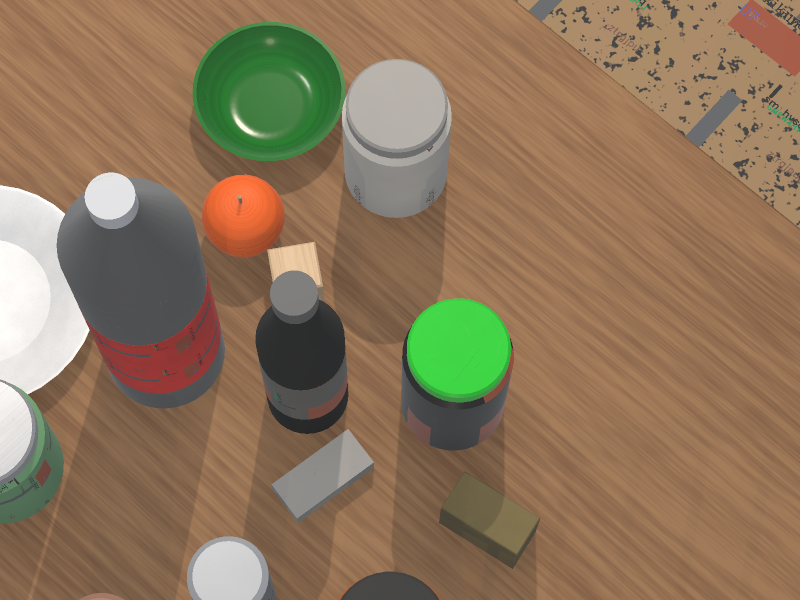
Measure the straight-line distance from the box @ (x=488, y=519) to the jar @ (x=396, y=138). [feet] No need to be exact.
1

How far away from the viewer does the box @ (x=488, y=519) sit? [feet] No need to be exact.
4

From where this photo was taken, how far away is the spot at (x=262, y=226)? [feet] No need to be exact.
5

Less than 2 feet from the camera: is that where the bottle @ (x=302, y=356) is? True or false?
false

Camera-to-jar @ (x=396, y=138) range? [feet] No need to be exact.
5

